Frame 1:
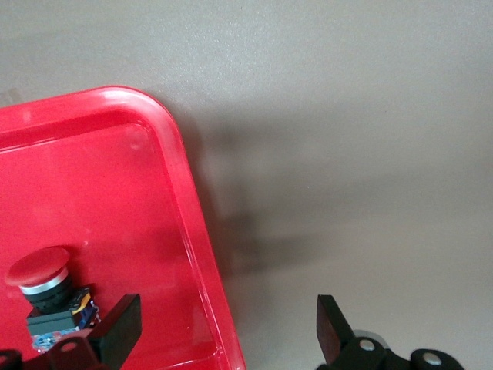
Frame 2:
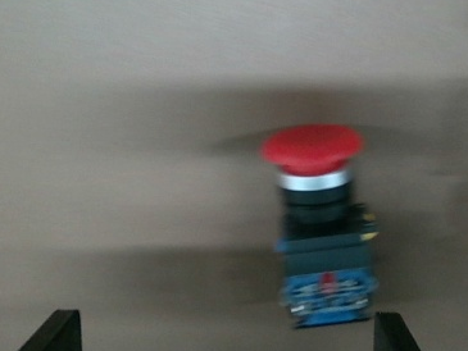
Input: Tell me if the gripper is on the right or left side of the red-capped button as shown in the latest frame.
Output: left
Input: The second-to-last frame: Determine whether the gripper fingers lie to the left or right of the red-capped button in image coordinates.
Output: right
